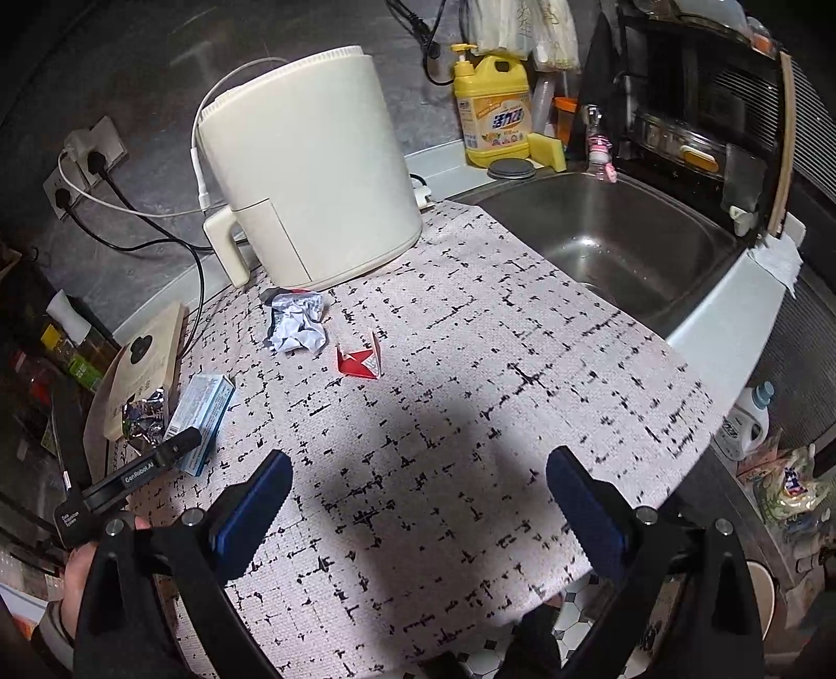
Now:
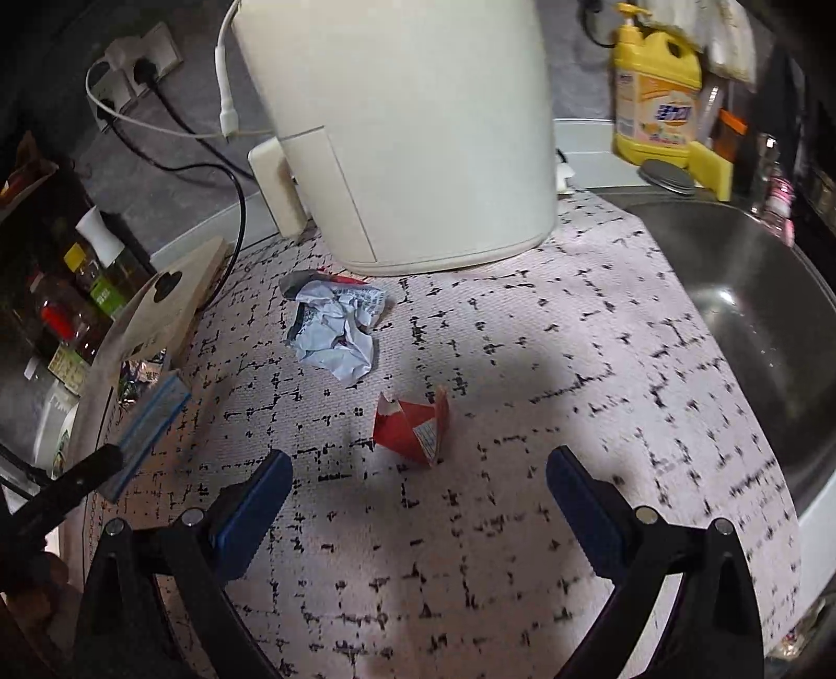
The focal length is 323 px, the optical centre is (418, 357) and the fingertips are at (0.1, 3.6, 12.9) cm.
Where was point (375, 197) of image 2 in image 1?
[304, 238]
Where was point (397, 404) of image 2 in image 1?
[347, 355]
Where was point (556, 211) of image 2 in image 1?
[422, 220]
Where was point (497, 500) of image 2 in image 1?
[423, 382]
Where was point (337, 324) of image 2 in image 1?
[299, 317]
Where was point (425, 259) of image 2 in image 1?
[343, 271]
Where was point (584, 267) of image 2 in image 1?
[446, 249]
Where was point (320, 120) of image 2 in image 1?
[264, 194]
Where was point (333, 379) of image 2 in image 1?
[302, 358]
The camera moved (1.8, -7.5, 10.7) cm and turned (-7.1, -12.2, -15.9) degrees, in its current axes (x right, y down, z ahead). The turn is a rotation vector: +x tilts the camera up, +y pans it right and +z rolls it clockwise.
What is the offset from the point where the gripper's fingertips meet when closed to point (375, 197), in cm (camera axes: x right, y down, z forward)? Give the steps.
In image 1: (304, 238)
Lens distortion: too large to triangulate
Depth ≈ 18.7 cm
Right of the camera ≈ -2.7 cm
Down from the camera ≈ -10.3 cm
From the fingertips = (right, down, depth) - fingertips = (-2.7, -10.3, 18.7) - (0.1, 3.6, 12.9) = (-2.8, -13.9, 5.8) cm
Between the fingers? no
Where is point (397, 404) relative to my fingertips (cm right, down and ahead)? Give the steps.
In image 1: (347, 355)
Lens distortion: small
With the camera's turn undone = (347, 355) rotated by (7.1, 12.2, 15.9) degrees = (424, 306)
Disparity in y = 306 - 404 = -98 px
Pixels from centre = 306 - 357 = -51 px
Depth = (focal length × move down - pixels from centre × move ahead) / disparity = (323 × (-7.5) - (-51) × 10.7) / (-98) = (-2422.5 - (-545.7)) / (-98) = -1876.8 / (-98) = 19.2 cm
Right of the camera = (x - centre x) × depth / focal length = (397 - 418) × 19.2 / 323 = -1.2 cm
Down from the camera = (y - centre y) × depth / focal length = (404 - 357) × 19.2 / 323 = 2.8 cm
From the fingertips = (right, down, depth) - fingertips = (-1.2, 2.8, 19.2) - (0.1, 3.6, 12.9) = (-1.3, -0.8, 6.3) cm
Between the fingers? no
